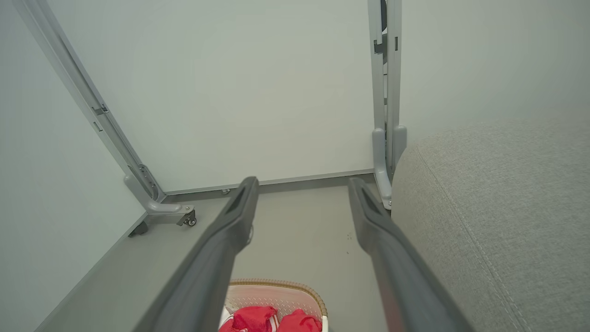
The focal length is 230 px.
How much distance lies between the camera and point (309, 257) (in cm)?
66.5

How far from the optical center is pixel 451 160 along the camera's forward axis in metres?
0.360

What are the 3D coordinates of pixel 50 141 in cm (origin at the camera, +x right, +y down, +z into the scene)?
(-70.5, -7.3, 62.6)

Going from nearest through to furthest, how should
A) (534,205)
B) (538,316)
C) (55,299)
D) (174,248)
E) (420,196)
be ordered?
(538,316), (534,205), (420,196), (55,299), (174,248)

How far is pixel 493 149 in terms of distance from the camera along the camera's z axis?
338 mm

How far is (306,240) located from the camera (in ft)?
2.360

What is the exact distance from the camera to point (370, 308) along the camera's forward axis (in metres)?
0.514

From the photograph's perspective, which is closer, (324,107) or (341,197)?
(324,107)

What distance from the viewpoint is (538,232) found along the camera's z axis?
0.717ft

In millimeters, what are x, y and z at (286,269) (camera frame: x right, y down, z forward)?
(-21, 299, 649)

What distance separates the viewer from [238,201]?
0.095 meters

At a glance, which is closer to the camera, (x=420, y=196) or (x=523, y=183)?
(x=523, y=183)

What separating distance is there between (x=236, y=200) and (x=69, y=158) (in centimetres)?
87.9

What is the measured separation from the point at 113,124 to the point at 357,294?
1017 mm

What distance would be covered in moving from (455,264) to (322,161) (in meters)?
0.601

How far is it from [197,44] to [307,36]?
0.336m

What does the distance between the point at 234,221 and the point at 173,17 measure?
31.29 inches

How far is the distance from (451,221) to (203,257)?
328mm

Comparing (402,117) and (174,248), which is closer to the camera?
(402,117)

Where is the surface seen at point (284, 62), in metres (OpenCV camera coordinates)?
(-0.027, -0.312, 0.677)

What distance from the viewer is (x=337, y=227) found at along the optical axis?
0.735 meters

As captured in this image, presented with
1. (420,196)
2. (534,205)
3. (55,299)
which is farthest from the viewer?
(55,299)

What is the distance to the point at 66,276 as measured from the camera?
637 mm
